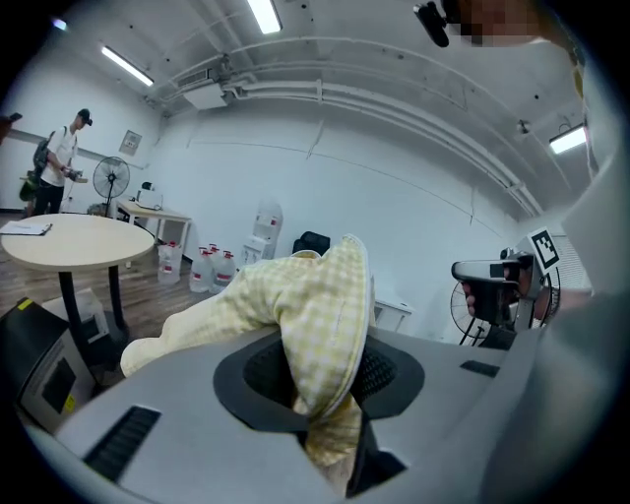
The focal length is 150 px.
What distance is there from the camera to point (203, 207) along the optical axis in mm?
2309

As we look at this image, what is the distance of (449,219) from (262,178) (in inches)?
116.83

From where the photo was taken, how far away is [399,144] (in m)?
1.882

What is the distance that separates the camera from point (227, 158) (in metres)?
2.250

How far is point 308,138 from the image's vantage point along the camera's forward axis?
2060 millimetres

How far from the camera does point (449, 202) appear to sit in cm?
178.1

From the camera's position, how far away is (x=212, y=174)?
2291 millimetres

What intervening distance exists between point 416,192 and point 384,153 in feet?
2.536

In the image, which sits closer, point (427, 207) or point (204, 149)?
point (427, 207)

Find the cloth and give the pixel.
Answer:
(312, 296)

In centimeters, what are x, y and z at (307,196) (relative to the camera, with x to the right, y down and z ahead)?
(-11.9, -76.6, 205.7)

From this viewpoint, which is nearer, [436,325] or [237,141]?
[436,325]

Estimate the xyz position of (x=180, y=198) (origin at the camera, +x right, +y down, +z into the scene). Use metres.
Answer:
(-2.857, -1.088, 2.403)

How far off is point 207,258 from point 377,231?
2329 mm

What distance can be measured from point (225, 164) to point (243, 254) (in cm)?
181.5

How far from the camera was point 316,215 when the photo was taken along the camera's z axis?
2.041 m

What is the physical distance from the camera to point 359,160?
196.6cm
